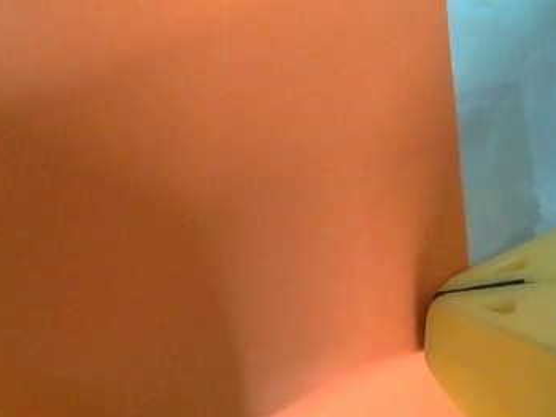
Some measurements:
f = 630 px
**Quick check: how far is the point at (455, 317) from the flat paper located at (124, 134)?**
6.3 centimeters

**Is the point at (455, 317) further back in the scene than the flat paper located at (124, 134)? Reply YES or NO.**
YES

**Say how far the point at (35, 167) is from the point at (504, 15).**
8.5 centimeters

